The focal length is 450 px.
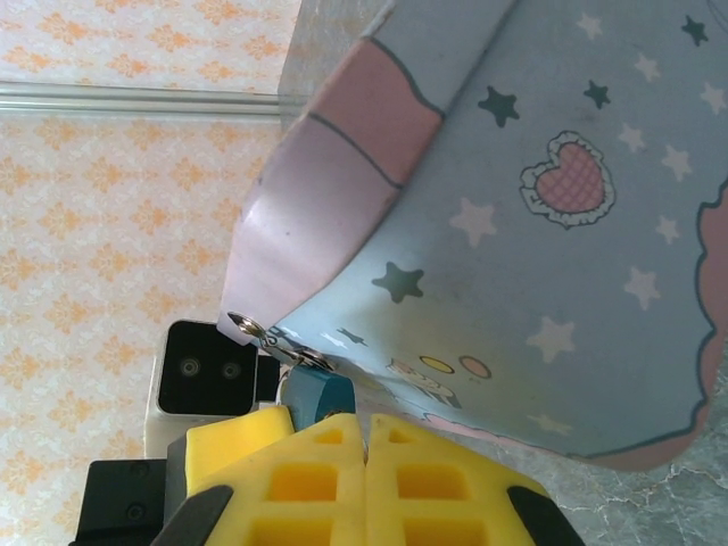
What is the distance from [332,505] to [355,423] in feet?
0.083

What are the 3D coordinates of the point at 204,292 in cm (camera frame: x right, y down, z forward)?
(-26.8, 3.8, 72.4)

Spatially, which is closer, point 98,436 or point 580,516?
point 580,516

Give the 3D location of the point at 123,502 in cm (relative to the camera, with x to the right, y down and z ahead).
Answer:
(-11.1, 10.5, 19.9)

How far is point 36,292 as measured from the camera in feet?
2.126

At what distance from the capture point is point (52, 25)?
557mm

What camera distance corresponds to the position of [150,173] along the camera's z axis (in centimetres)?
72.5

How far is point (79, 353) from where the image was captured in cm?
65.4

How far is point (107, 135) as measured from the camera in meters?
0.711

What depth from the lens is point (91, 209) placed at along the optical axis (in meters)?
0.689

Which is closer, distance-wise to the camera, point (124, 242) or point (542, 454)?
point (542, 454)

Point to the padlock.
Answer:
[319, 396]

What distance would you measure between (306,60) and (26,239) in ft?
1.615

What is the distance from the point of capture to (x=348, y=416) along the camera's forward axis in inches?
3.46

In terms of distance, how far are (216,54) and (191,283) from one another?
0.354 meters

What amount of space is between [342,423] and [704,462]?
0.129m

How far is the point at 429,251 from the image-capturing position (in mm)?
67

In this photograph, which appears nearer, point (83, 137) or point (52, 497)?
point (52, 497)
